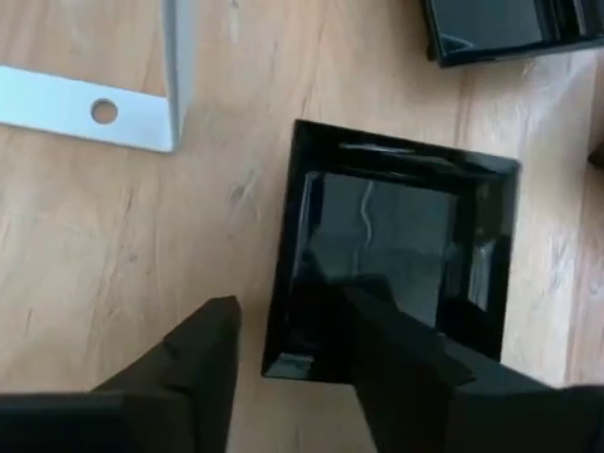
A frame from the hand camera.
How do I reposition the tool tip sideways and up or down so it's aimed at the square plate at (395, 257)?
A) 3 centimeters left, 1 centimeter up B) 3 centimeters right, 1 centimeter up
B) 3 centimeters right, 1 centimeter up
